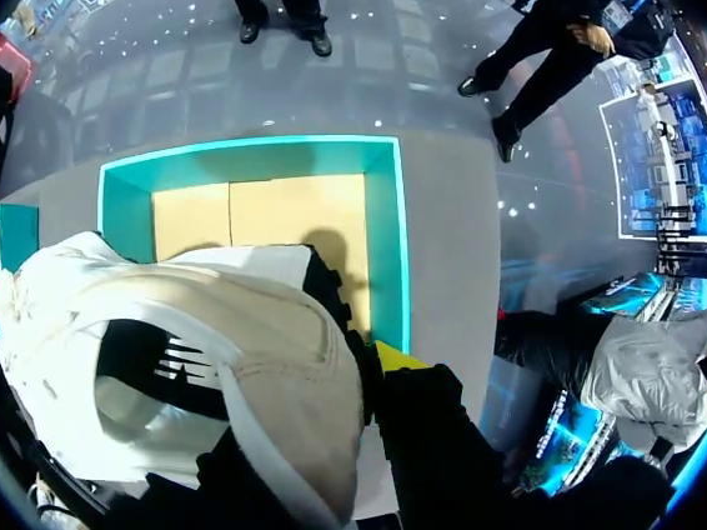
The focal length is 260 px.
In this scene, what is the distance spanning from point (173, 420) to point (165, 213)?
15.85 inches

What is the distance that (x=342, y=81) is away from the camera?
3.516 ft

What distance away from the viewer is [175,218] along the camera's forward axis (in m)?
0.34

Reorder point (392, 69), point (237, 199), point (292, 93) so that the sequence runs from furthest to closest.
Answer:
point (392, 69) > point (292, 93) > point (237, 199)

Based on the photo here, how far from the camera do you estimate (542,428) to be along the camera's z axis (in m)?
1.65

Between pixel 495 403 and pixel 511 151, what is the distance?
1.62 metres

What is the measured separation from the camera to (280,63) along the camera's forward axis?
982 mm

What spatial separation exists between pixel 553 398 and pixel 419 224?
7.871 ft

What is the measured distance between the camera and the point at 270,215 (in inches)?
14.83

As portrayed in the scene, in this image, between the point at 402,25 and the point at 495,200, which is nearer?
the point at 495,200

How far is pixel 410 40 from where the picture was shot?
44.25 inches

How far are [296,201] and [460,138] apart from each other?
330mm

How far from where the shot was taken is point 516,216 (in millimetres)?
1355

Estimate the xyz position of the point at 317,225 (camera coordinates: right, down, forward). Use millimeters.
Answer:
(-54, -59, 393)

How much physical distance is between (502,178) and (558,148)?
0.80m

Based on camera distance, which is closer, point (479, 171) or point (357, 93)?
point (479, 171)

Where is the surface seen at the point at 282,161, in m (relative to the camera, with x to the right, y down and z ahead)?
(-0.088, -0.127, 0.303)

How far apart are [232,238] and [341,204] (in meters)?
0.17

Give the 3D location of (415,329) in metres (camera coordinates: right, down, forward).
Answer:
(0.109, 0.115, 0.452)

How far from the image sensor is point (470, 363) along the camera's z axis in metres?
0.49

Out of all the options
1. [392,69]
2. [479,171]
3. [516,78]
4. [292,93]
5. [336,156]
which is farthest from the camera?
[516,78]

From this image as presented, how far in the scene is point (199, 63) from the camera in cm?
87.1

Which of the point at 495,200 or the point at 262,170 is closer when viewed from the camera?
the point at 262,170
